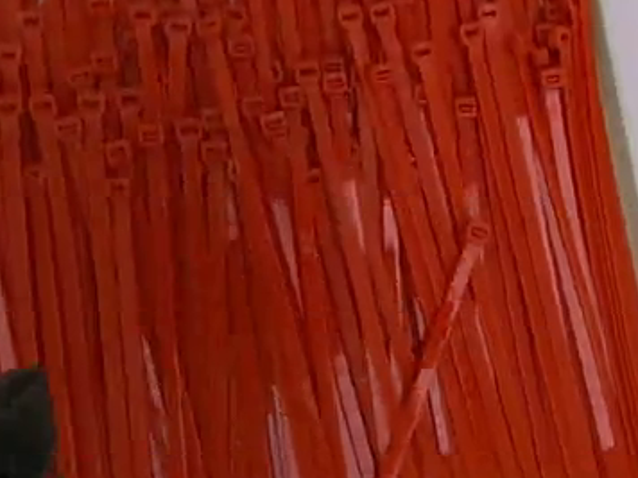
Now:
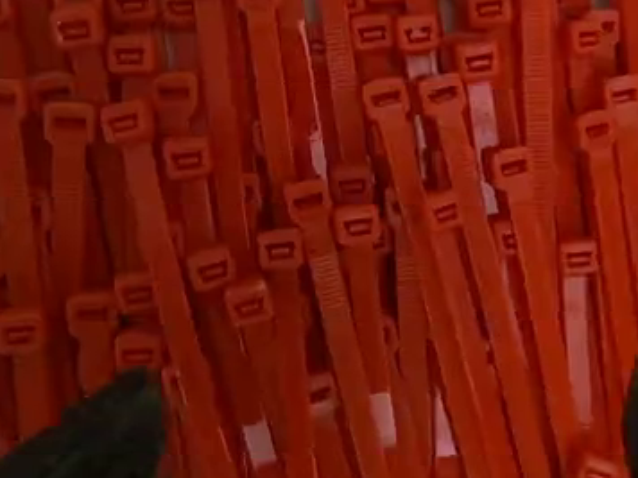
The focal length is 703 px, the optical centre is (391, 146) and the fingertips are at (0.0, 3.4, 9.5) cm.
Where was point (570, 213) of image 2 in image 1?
[459, 81]
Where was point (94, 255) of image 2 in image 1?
[190, 97]
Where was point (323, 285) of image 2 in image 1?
[315, 116]
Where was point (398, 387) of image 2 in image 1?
[359, 178]
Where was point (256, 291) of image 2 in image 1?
[278, 117]
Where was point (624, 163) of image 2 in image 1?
[490, 53]
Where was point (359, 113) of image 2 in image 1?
[336, 26]
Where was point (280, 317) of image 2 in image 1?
[291, 133]
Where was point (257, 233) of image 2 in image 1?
[278, 88]
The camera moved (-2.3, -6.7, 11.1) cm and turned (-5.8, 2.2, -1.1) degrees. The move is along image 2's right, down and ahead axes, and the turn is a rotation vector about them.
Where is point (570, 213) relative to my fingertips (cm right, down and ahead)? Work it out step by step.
Same point in image 1: (459, 81)
Lens distortion: small
Without the rotation = (459, 81) rotated by (5.8, -2.2, 1.1) degrees = (435, 10)
Disparity in y = 10 - 213 = -203 px
Pixels from centre = 10 - 146 = -136 px
Depth = (focal length * move down - pixels from centre * move ahead) / disparity = (703 * (-6.7) - (-136) * 11.1) / (-203) = (-4710.1 - (-1509.6)) / (-203) = -3200.5 / (-203) = 15.8 cm
Right of the camera = (x - centre x) * depth / focal length = (570 - 391) * 15.8 / 703 = 4.0 cm
Down from the camera = (y - centre y) * depth / focal length = (213 - 146) * 15.8 / 703 = 1.5 cm
Offset = (right, down, depth) - fingertips = (4.0, 1.5, 15.8) - (0.0, 3.4, 9.5) = (4.0, -1.9, 6.3) cm
Between the fingers? no
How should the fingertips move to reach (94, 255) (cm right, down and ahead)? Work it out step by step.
Same point in image 1: (190, 97)
Lens distortion: small
Without the rotation = (190, 97) rotated by (5.8, -2.2, 1.1) degrees = (159, 19)
Disparity in y = 19 - 255 = -236 px
Pixels from centre = 19 - 146 = -127 px
Depth = (focal length * move down - pixels from centre * move ahead) / disparity = (703 * (-6.7) - (-127) * 11.1) / (-236) = (-4710.1 - (-1409.7)) / (-236) = -3300.4 / (-236) = 14.0 cm
Right of the camera = (x - centre x) * depth / focal length = (94 - 391) * 14.0 / 703 = -5.9 cm
Down from the camera = (y - centre y) * depth / focal length = (255 - 146) * 14.0 / 703 = 2.2 cm
Offset = (right, down, depth) - fingertips = (-5.9, 2.2, 14.0) - (0.0, 3.4, 9.5) = (-5.9, -1.2, 4.5) cm
Between the fingers? no
